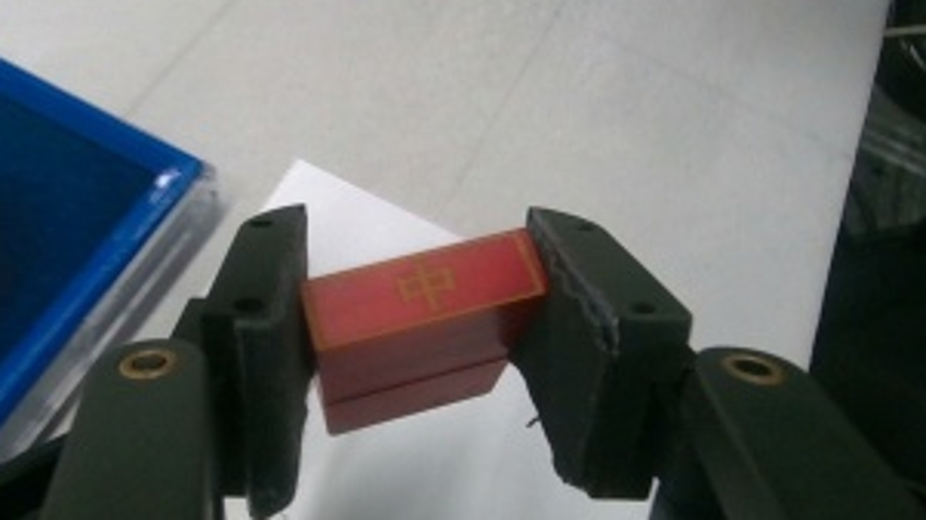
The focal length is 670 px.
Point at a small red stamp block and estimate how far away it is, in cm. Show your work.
Position in the image: (416, 318)
Endpoints: (318, 357), (539, 304)
Apparent size = sqrt((539 - 318)**2 + (357 - 304)**2) = 227 px
Real size ~ 3.4 cm
Depth = focal length * real size / apparent size = 670 * 3.4 / 227 = 10.0 cm
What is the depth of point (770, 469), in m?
0.061
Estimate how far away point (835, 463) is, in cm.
6.2
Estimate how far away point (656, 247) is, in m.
0.192
